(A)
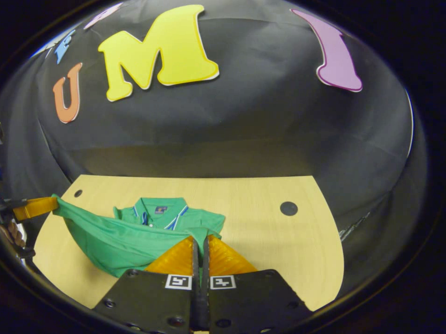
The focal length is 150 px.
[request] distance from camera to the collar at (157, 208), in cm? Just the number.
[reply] 39.3
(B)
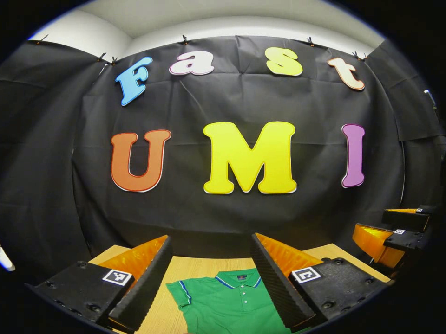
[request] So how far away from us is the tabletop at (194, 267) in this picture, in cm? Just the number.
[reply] 40.7
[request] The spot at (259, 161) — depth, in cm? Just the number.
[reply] 45.8
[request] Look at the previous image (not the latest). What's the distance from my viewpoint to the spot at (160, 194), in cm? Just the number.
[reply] 44.7
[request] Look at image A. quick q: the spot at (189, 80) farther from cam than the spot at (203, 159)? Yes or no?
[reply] No.
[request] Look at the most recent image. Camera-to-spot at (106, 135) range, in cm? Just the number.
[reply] 46.3
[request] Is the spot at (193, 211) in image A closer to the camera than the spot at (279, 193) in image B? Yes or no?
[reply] Yes.
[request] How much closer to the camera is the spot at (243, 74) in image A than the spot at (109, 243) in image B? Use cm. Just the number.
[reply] 18.6
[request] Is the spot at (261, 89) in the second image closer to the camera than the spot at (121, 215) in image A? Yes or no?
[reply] No.
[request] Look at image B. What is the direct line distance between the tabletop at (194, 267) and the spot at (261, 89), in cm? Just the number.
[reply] 76.8
